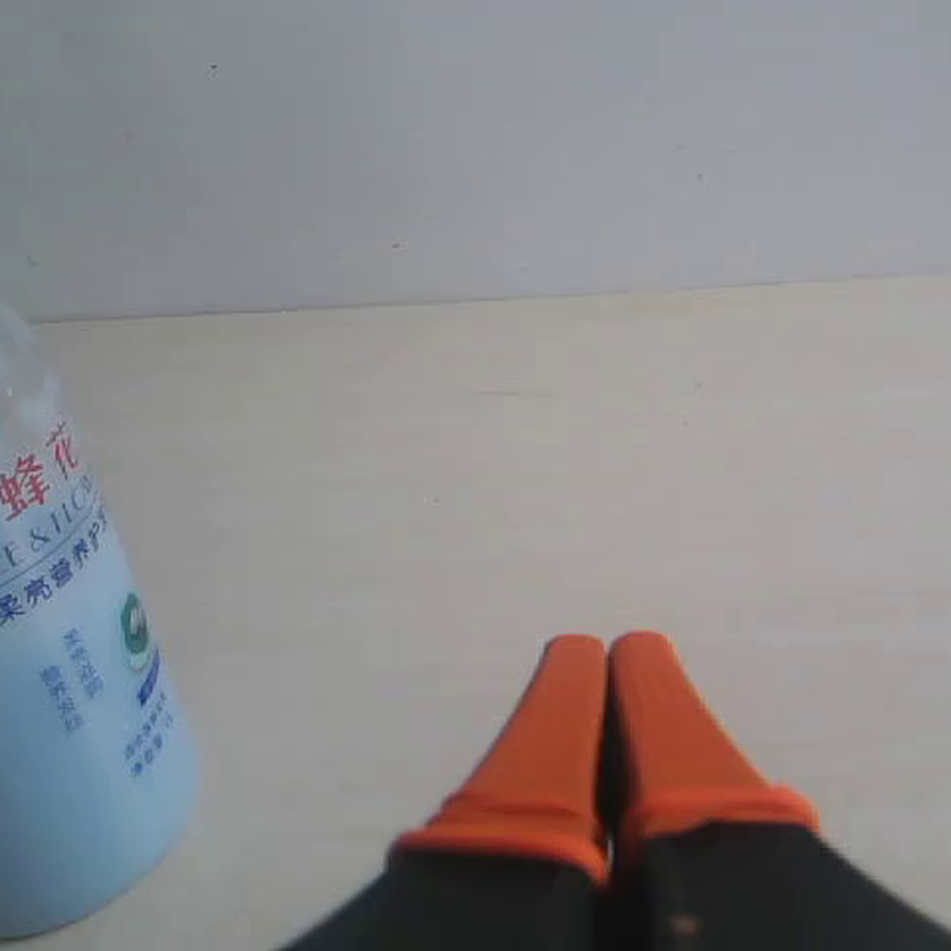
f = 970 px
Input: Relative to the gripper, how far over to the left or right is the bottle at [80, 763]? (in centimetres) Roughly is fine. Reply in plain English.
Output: The sideways correction needed to align the end effector with the bottle at [80, 763] is 15 cm left.
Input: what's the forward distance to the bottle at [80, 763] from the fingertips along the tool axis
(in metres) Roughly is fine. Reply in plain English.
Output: Projected onto the approach axis, the distance from the fingertips to the bottle at [80, 763] comes to 0.13 m.
